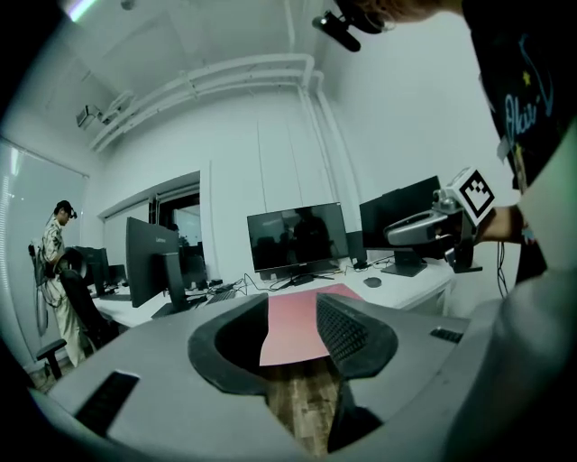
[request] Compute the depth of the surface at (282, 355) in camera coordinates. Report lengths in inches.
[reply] Its depth is about 10.5 inches.
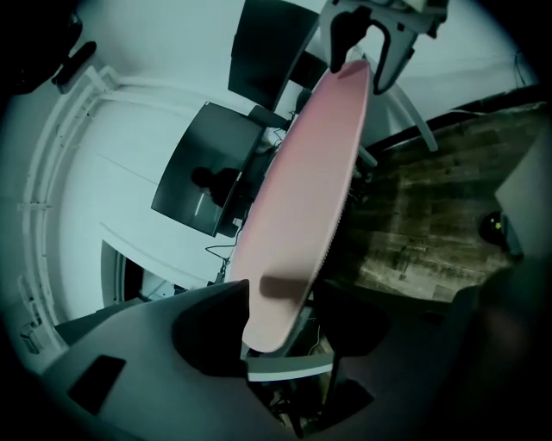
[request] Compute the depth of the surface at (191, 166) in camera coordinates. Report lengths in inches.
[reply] Its depth is about 20.1 inches.
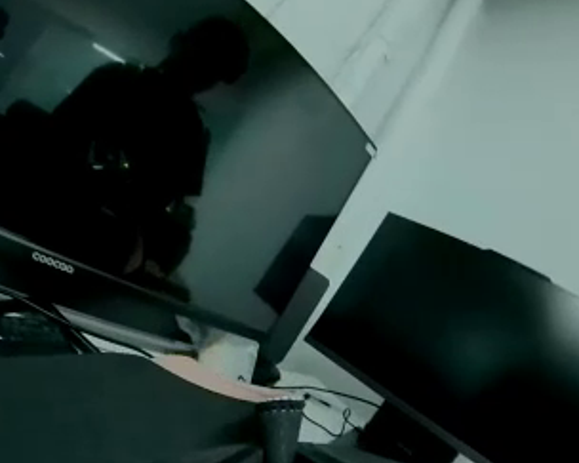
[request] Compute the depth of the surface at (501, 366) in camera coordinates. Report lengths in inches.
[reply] Its depth is about 14.2 inches.
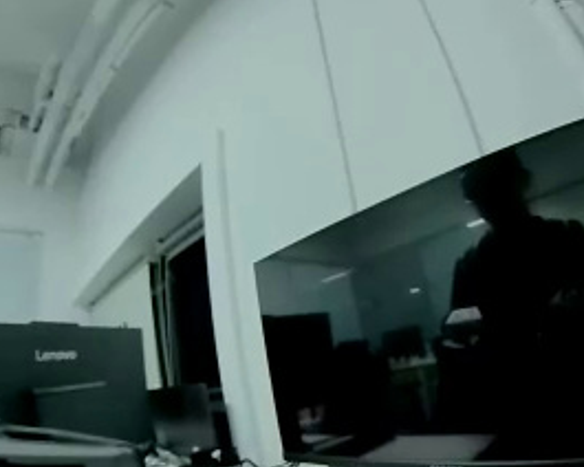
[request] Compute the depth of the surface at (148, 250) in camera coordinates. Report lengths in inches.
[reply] Its depth is about 74.8 inches.
